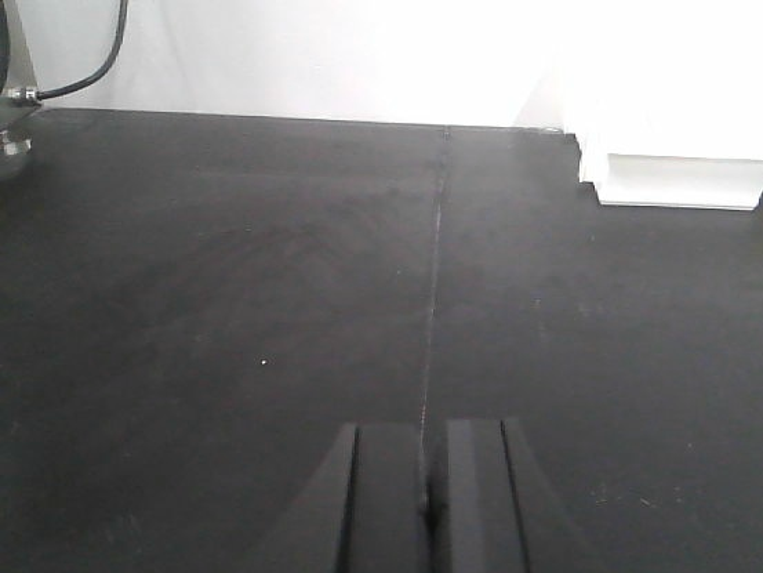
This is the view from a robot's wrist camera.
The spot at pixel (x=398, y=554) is 17.3 cm above the table.
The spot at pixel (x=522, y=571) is 17.6 cm above the table.
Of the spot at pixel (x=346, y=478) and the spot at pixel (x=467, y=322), the spot at pixel (x=467, y=322) is lower.
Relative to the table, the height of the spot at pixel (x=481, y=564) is 17.5 cm.
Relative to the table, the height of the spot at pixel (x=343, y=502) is 17.2 cm.
